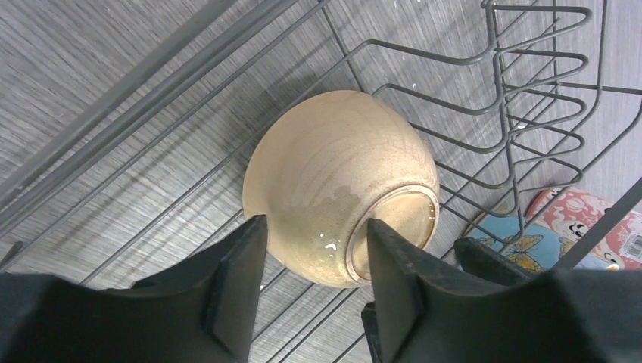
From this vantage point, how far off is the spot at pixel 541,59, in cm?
~29.9 cm
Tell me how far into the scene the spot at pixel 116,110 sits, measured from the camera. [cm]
~15.6 cm
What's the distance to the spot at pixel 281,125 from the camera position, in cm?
~14.2 cm
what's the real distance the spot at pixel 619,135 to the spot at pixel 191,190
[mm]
~553 mm
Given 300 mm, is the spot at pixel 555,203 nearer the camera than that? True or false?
False
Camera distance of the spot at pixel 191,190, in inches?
~7.5 in
